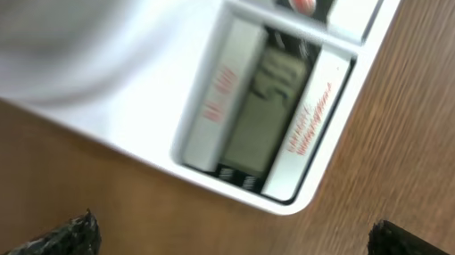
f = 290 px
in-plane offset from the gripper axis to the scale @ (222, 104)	0.6cm to the left / 2.9cm up.
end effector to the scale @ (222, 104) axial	4.3cm.
